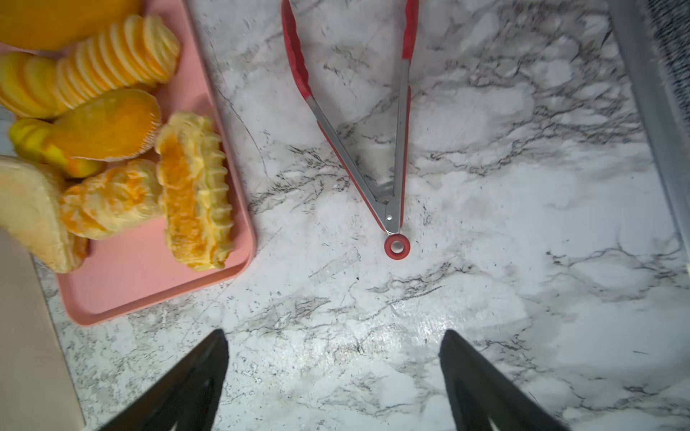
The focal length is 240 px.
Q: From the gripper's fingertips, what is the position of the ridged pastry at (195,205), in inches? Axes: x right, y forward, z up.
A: (-5.0, 5.1, 2.0)
